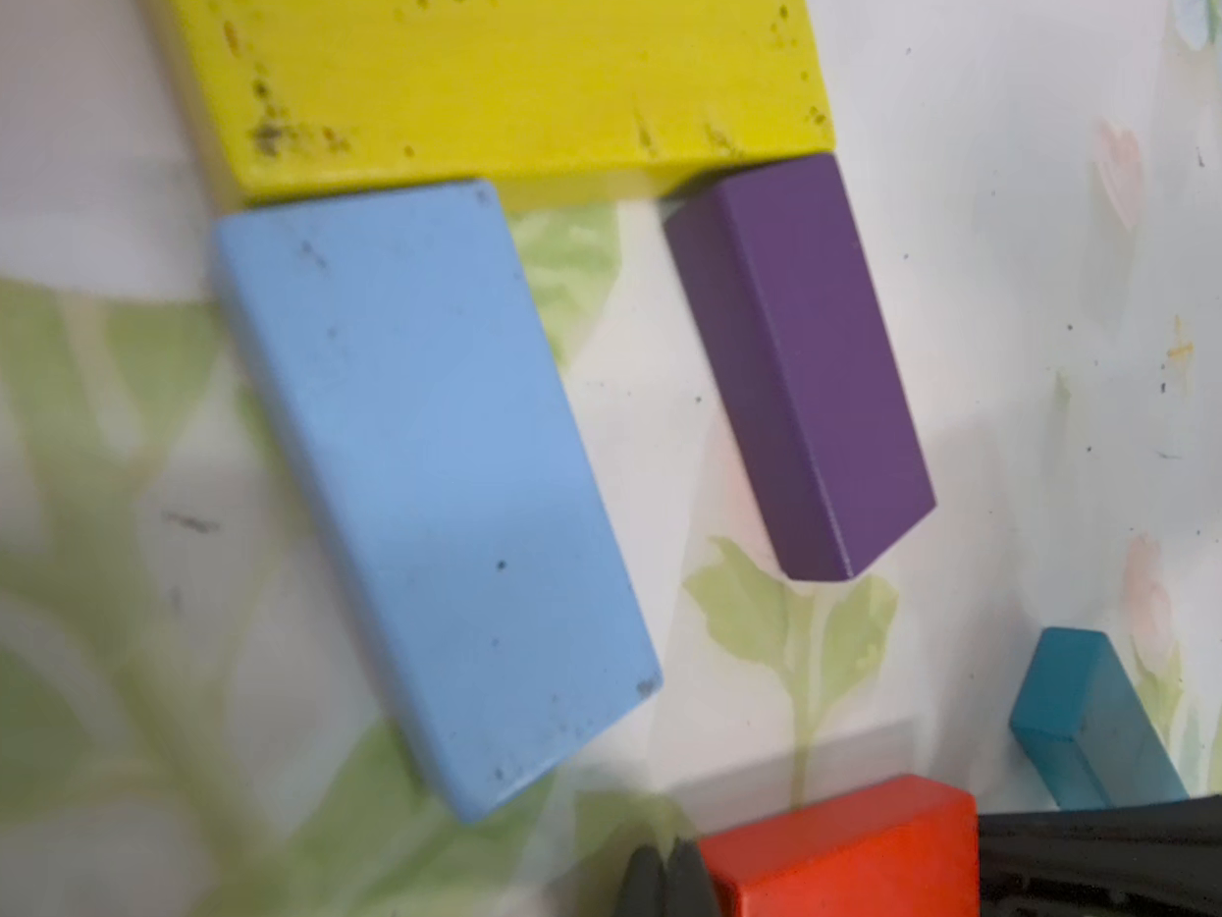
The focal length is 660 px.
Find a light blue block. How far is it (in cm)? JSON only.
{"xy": [382, 312], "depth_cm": 6.8}
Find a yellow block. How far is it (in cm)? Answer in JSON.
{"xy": [571, 71], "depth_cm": 8.2}
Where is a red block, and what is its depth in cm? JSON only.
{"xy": [846, 885], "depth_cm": 10.5}
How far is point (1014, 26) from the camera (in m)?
0.177
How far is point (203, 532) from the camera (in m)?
0.070
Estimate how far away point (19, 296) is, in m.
0.063
